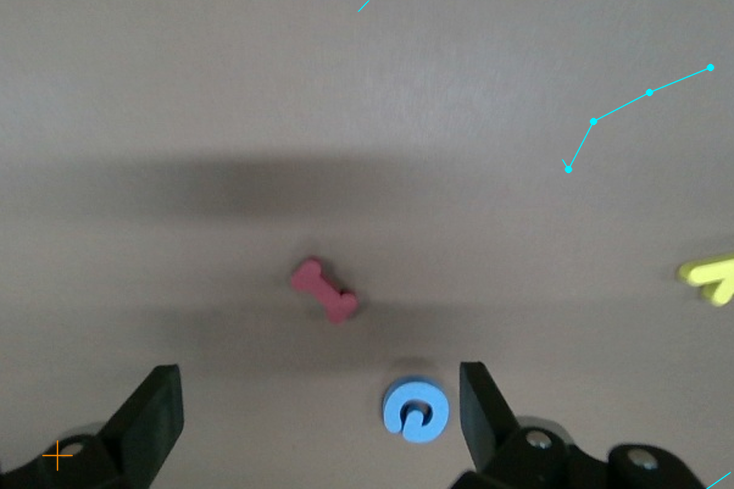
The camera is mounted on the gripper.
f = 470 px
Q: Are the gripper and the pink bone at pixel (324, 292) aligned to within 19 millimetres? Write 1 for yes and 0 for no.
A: 1
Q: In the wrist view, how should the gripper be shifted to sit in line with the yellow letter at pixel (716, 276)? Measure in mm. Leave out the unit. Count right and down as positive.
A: [183, -16]
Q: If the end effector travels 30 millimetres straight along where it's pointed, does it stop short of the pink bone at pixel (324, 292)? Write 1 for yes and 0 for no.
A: 1
